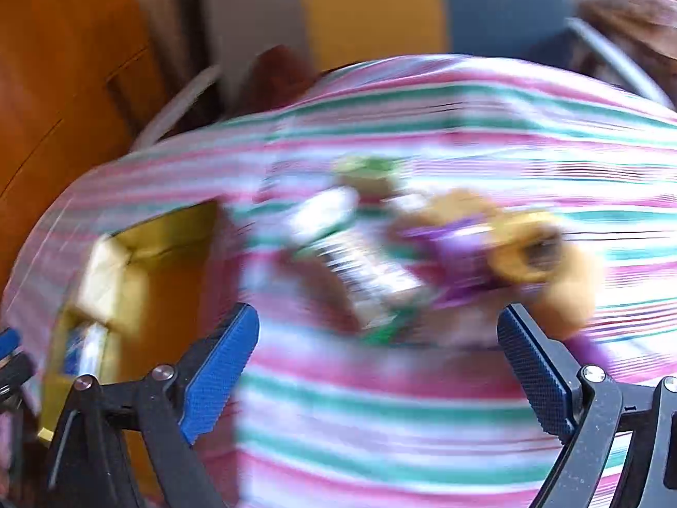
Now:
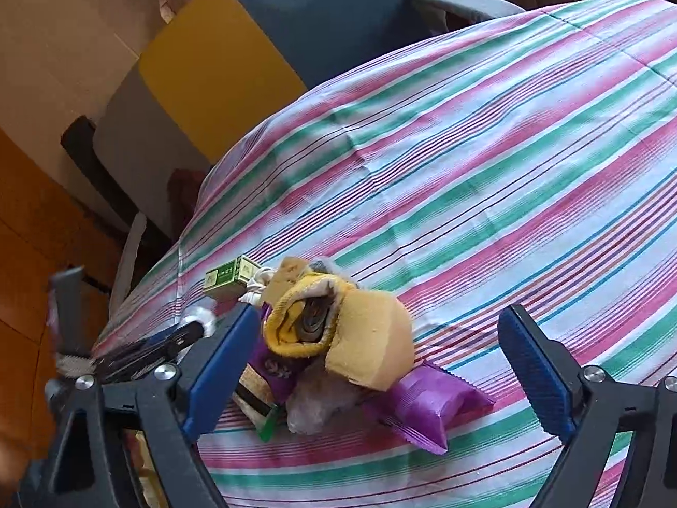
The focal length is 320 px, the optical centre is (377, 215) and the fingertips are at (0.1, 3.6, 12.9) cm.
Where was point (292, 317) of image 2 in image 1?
[524, 242]
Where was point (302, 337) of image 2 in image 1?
[528, 261]
